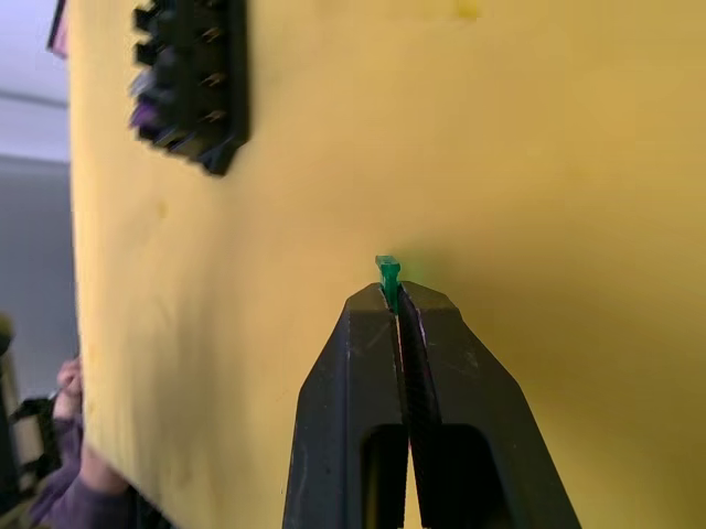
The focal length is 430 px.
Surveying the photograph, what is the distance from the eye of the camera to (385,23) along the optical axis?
0.113 meters

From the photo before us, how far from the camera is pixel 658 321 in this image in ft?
0.229

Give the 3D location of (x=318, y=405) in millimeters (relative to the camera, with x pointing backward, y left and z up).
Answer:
(-63, 5, -21)

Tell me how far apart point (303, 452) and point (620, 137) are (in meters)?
0.072

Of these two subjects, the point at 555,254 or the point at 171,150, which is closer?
the point at 555,254

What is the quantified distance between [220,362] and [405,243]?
0.410 ft

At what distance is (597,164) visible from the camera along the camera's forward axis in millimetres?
75

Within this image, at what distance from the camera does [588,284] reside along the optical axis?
0.076 m

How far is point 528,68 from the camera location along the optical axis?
0.274 ft

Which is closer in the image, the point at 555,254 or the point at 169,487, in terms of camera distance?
the point at 555,254

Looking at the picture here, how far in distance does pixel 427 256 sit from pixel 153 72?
125 millimetres

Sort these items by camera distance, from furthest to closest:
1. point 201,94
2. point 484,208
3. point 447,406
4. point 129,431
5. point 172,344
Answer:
point 129,431, point 172,344, point 201,94, point 484,208, point 447,406

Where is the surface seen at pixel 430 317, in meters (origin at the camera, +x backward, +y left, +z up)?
(-0.080, -0.014, -0.010)

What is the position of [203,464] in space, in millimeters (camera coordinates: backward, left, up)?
(-216, 77, -102)

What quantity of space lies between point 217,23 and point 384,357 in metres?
0.155

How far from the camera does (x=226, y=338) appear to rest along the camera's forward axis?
18.8cm

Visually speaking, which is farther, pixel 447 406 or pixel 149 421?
pixel 149 421

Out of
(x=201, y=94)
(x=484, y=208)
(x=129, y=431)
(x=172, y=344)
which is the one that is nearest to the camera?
(x=484, y=208)

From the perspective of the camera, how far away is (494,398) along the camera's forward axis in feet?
0.210

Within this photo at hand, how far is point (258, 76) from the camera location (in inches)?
6.40

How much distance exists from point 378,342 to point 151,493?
0.290 meters

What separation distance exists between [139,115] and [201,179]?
4.5 centimetres

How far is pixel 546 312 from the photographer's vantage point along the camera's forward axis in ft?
0.262
